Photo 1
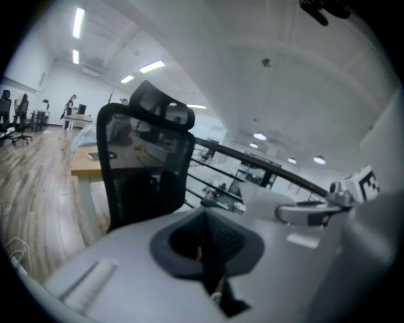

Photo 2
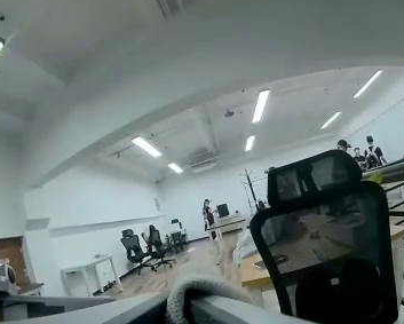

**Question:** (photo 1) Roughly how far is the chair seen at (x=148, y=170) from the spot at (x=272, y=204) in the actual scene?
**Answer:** ~17.2 in.

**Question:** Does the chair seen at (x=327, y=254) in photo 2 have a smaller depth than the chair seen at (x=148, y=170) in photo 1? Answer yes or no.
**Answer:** No.

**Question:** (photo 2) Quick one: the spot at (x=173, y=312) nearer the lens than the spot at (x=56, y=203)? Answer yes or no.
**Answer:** Yes.

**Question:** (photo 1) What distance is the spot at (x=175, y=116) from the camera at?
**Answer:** ~18.0 in.

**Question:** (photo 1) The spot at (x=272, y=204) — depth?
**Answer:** ~5.7 in.

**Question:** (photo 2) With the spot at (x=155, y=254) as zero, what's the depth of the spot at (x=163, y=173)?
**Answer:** ~84.2 in.

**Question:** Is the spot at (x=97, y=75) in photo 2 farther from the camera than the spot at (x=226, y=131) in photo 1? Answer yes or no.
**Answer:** No.

